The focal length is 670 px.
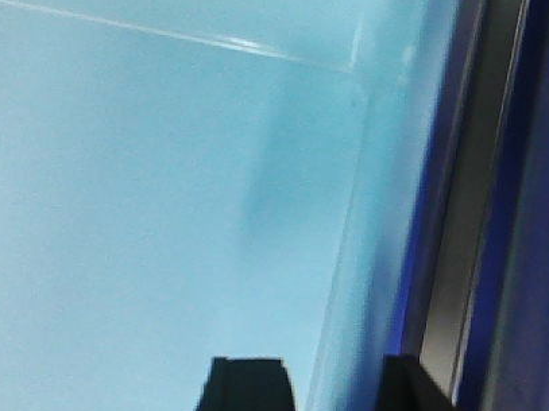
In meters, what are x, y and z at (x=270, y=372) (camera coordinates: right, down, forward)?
(-0.001, 0.026, 0.103)

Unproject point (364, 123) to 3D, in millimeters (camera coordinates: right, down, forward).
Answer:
(28, -25, 203)

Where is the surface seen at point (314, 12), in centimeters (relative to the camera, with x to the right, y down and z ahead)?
(1.1, -5.3, 18.6)

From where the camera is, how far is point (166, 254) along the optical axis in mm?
202

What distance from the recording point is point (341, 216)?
0.662ft

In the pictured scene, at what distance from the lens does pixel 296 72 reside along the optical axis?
8.08 inches

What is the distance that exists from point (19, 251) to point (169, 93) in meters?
0.07

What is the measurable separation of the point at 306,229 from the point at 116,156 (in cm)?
6.2

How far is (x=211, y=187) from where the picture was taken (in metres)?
0.20

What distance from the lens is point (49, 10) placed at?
211 mm

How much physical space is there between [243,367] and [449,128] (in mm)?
119

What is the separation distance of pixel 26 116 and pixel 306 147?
8.5cm

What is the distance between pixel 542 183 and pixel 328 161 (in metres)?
0.06

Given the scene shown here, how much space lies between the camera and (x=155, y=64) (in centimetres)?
20.8

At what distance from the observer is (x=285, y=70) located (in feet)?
0.67

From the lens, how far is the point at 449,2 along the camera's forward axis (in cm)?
17.5

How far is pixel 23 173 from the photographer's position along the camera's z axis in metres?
0.21

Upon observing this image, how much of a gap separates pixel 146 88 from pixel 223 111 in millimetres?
24
